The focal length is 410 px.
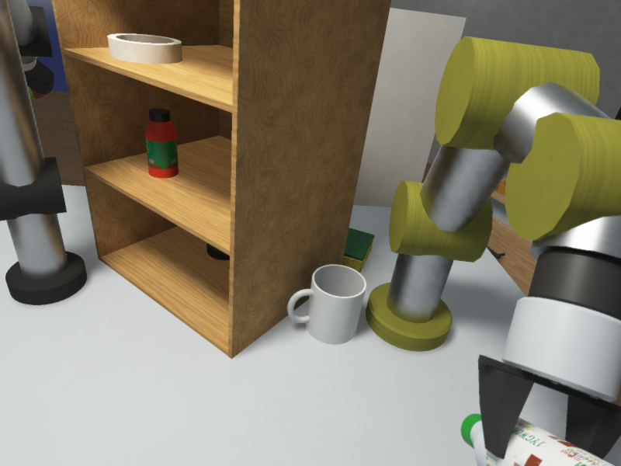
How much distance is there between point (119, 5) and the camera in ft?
1.983

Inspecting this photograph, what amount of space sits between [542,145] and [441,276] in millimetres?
294

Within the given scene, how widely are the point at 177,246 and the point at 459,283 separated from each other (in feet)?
1.849

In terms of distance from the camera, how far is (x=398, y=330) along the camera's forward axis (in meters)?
0.630

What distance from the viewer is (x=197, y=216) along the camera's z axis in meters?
0.563

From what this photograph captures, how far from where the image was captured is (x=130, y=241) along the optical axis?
784mm

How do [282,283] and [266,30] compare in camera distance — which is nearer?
[266,30]

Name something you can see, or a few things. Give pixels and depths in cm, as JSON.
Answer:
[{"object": "bottle", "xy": [161, 144], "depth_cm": 62.6}, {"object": "mug", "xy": [330, 310], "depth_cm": 60.2}]

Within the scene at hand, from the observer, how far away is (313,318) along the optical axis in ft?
2.066

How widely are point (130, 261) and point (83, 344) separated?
0.196 meters

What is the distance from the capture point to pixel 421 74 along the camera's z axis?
3.998 ft

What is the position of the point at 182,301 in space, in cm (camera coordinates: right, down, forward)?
(-21.0, 11.2, 66.9)

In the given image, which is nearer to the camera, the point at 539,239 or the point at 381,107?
the point at 539,239

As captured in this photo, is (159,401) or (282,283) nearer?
(159,401)

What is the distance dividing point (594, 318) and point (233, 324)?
0.410 meters

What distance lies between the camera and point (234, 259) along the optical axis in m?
0.500

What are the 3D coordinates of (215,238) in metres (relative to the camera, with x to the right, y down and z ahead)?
(-0.121, 0.006, 0.521)

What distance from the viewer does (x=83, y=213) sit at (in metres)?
0.880
